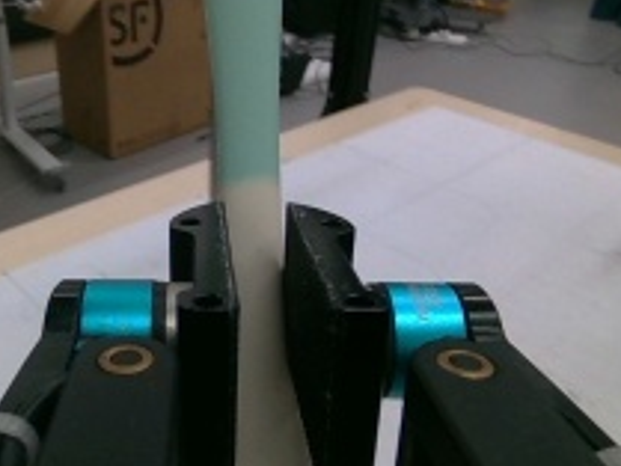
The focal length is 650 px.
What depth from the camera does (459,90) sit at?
289.2 centimetres

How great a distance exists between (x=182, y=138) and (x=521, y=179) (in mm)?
1715

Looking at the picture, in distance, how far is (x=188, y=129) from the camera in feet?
7.463

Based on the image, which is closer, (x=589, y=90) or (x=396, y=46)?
(x=589, y=90)

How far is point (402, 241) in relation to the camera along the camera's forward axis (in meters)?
0.585

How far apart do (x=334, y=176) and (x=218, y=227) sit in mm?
597

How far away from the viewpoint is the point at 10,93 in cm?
195.4

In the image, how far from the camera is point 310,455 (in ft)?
0.307

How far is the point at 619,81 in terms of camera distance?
3.154 m

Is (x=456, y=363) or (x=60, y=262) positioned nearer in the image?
(x=456, y=363)

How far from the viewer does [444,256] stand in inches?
22.45

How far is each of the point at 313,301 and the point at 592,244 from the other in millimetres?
583

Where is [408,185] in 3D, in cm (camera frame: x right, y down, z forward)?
(9.5, -4.9, 68.4)

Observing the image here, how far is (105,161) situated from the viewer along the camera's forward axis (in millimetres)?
2056

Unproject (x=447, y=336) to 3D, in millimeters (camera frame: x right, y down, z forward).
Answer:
(15, 12, 79)

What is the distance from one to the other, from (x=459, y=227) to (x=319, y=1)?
2.904m

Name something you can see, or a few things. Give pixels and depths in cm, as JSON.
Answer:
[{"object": "long teal-and-white strip", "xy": [245, 51], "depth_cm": 9.9}]

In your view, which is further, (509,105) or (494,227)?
(509,105)
